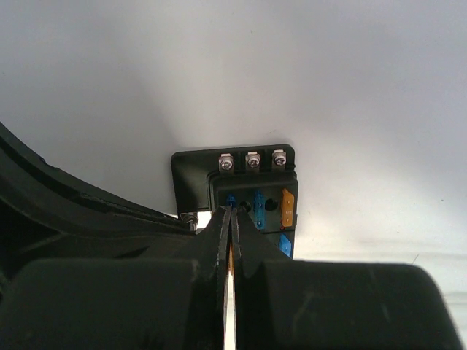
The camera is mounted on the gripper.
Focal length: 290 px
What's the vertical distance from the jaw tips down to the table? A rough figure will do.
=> The drop is 2 centimetres.
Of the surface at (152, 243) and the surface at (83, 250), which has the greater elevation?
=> The surface at (83, 250) is higher.
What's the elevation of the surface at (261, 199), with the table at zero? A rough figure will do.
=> It's 2 centimetres up.
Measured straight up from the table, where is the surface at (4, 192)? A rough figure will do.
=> It's 8 centimetres up.
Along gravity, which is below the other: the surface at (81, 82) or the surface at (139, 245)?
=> The surface at (81, 82) is lower.
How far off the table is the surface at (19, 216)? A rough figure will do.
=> It's 8 centimetres up.
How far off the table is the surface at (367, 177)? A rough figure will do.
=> Its height is 0 centimetres.
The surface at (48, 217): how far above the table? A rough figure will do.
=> Its height is 8 centimetres.
